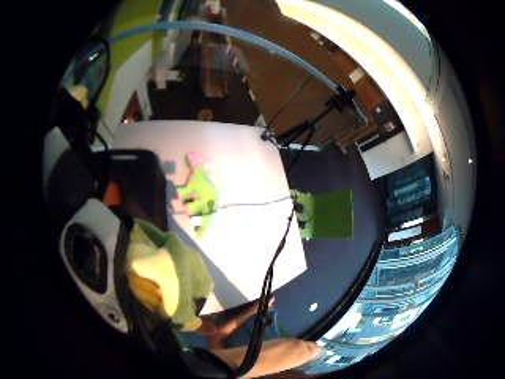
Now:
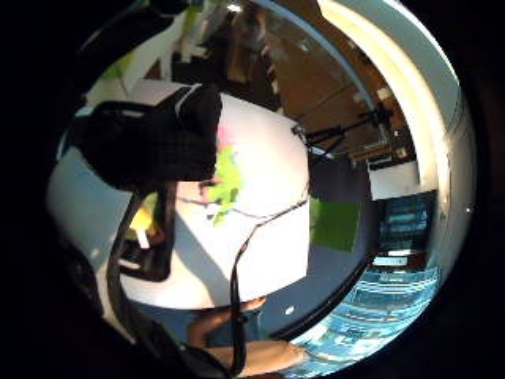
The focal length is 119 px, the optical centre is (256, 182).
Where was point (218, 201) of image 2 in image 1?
[200, 213]
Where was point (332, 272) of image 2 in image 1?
[345, 260]
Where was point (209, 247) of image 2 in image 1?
[201, 254]
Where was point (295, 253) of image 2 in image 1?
[288, 249]
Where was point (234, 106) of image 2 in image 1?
[202, 129]
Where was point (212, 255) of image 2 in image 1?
[205, 260]
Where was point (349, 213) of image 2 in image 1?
[342, 200]
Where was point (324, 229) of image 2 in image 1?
[320, 221]
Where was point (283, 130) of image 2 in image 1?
[252, 139]
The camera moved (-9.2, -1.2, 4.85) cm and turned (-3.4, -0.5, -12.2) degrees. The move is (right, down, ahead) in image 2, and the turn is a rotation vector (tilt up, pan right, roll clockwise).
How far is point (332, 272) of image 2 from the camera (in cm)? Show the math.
In image 1: (345, 260)
Lens distortion: too large to triangulate
Depth by eye ≈ 178.5 cm
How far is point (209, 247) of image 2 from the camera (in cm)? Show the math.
In image 1: (201, 254)
Lens distortion: too large to triangulate
Depth by eye ≈ 31.6 cm
